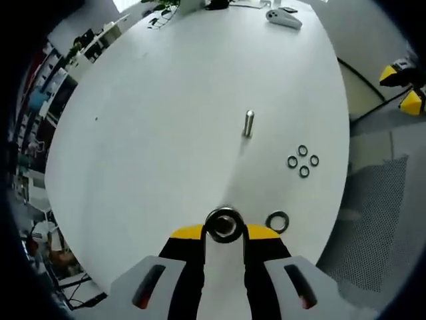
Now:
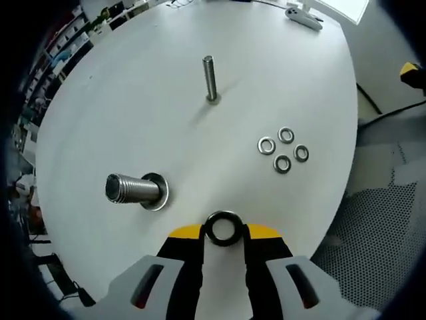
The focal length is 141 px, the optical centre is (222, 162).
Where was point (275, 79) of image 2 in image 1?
[285, 103]
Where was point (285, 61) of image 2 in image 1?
[287, 81]
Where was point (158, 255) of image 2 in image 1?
on the gripper
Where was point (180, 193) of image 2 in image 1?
[244, 209]
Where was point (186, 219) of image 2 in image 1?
hidden
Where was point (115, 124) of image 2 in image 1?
[161, 167]
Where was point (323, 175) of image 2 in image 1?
[330, 170]
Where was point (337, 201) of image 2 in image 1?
[342, 185]
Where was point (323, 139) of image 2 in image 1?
[326, 144]
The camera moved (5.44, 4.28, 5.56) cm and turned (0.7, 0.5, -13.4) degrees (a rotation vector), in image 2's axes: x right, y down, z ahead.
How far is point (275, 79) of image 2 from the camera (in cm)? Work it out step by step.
Same point in image 1: (285, 103)
Lens distortion: too large to triangulate
Depth by eye: about 16.1 cm
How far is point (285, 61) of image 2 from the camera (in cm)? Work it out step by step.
Same point in image 1: (287, 81)
Lens distortion: too large to triangulate
Depth by eye: about 17.3 cm
